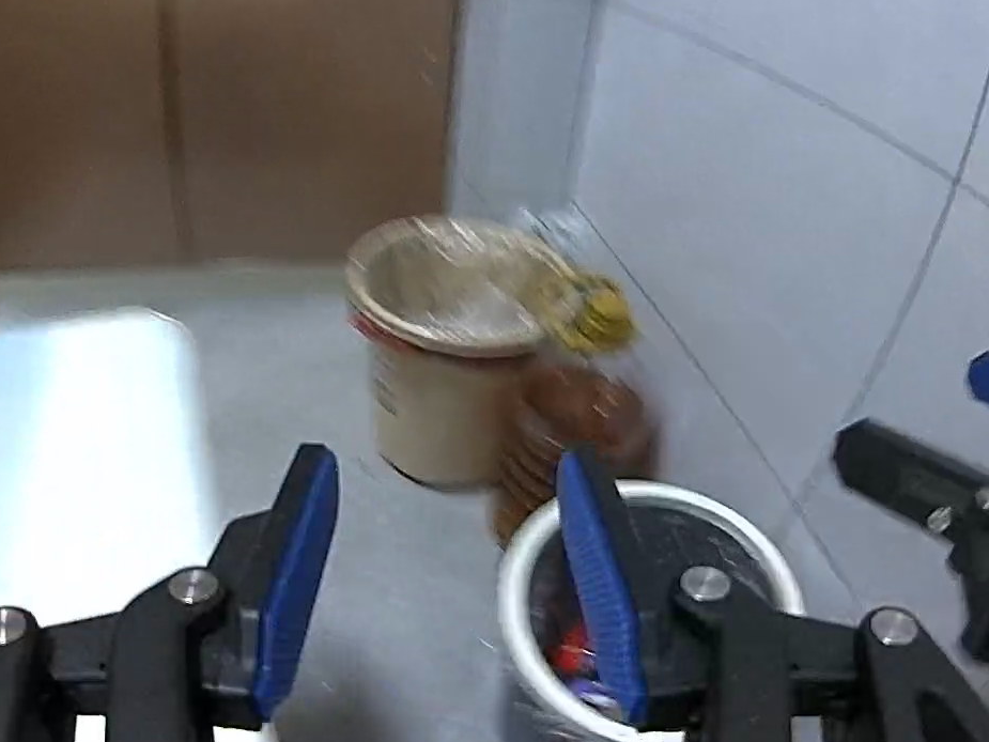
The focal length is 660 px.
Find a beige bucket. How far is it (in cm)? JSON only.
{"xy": [437, 289], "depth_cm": 88.8}
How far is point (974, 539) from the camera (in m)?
0.098
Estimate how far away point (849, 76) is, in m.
0.404
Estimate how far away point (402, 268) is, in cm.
86.7
